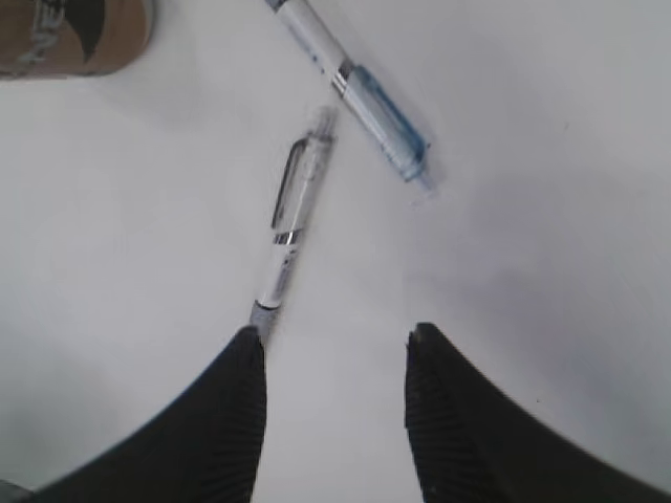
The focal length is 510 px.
distance camera to the blue-grip pen near column 362, row 88:
20.1 centimetres
the white pen near column 295, row 220 to the blue-grip pen near column 362, row 88 straight line:
6.4 centimetres
line length point column 371, row 255 to point column 82, row 165:
14.7 centimetres
